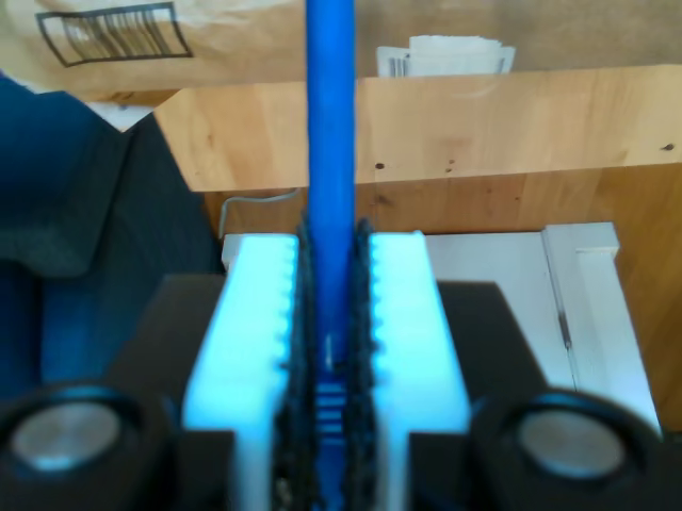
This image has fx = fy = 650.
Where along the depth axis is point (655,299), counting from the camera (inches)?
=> 81.2 in
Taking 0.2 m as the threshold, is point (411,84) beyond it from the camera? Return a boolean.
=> True
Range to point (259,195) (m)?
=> 1.730 m
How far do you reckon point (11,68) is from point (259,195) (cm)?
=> 138.2 cm
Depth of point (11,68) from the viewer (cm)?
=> 35.0 cm
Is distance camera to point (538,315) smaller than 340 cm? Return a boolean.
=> True
